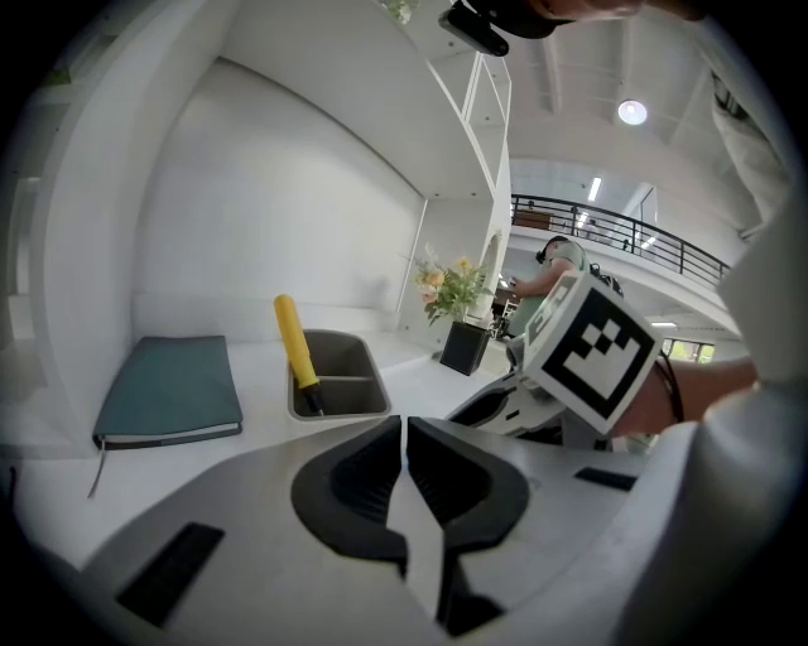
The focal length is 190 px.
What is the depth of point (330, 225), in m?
0.397
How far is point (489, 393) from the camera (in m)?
0.169
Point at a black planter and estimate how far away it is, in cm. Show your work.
Location: (467, 342)
Edge pixels: (447, 341), (483, 354)
Apparent size = sqrt((483 - 447)^2 + (354 - 341)^2) = 38 px
Physical size ≈ 9.5 cm
Distance = focal length * physical size / apparent size = 190 * 9.5 / 38 = 47.5 cm
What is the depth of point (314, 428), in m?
0.121
